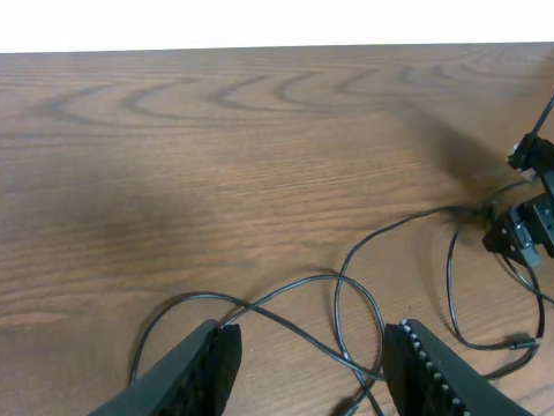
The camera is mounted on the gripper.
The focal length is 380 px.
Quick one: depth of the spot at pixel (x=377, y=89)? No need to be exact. About 61 cm
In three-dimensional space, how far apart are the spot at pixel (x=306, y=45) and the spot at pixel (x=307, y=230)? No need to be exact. About 35 cm
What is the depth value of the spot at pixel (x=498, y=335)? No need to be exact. About 43 cm
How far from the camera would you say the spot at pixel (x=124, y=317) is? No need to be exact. About 37 cm
